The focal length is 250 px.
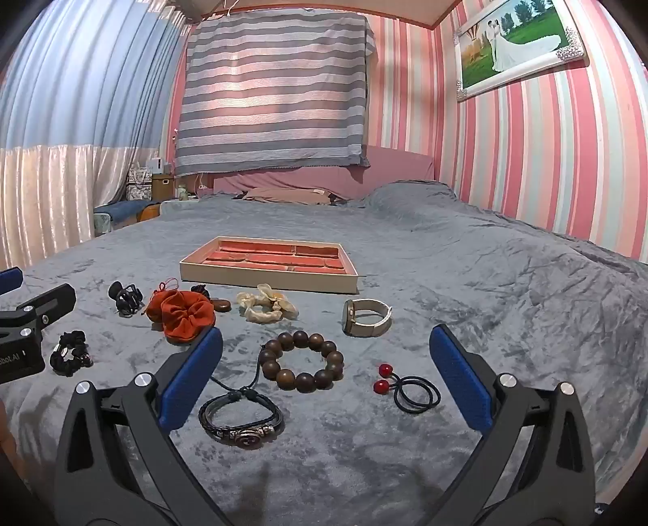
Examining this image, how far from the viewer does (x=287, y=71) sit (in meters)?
1.759

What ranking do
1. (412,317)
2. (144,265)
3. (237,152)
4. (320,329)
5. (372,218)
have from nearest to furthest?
1. (320,329)
2. (412,317)
3. (144,265)
4. (372,218)
5. (237,152)

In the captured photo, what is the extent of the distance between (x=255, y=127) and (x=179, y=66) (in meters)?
1.324

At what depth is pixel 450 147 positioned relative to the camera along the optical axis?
5.922 ft

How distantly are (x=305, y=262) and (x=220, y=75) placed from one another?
7.339ft

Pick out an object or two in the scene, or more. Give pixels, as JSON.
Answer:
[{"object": "wooden bead bracelet", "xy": [301, 366]}, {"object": "black leather bracelet", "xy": [240, 421]}]

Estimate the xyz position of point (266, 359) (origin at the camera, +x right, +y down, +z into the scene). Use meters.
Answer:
(-0.062, 0.111, 0.250)

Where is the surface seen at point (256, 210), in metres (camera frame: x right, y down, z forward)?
(-0.372, -0.261, 1.347)

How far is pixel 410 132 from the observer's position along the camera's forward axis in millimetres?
2101

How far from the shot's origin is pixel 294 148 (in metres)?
1.980

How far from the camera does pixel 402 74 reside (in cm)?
189.7

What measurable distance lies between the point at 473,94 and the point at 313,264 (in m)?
1.858

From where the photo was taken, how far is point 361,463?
0.145 m

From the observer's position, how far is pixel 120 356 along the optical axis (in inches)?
7.97

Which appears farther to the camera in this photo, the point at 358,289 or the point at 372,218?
the point at 372,218

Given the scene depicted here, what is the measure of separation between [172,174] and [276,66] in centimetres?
143.9

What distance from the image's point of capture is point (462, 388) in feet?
0.235

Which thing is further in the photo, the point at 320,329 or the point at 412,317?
the point at 412,317
